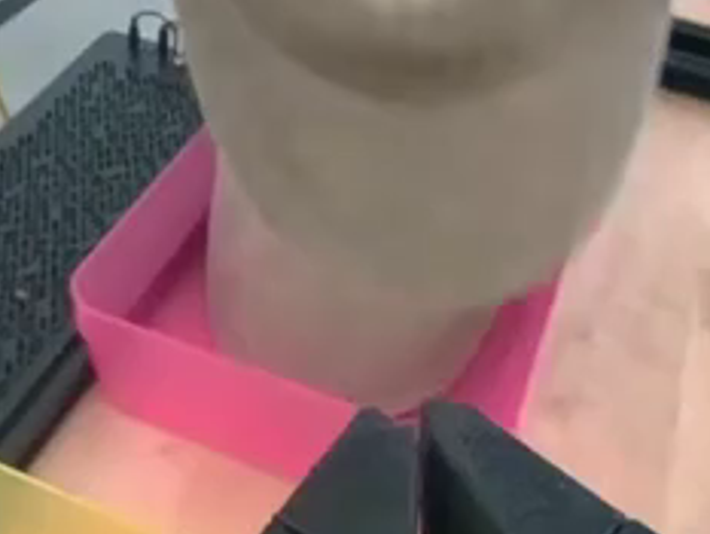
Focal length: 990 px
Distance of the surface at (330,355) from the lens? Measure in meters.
0.412 meters from the camera.
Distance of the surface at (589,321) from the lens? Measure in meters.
0.516 meters from the camera.
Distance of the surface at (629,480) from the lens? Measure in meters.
0.444 meters from the camera.
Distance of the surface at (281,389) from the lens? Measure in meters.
0.381 meters from the camera.
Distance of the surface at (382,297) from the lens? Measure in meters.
0.383 meters from the camera.
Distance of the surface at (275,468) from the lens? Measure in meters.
0.420 meters from the camera.
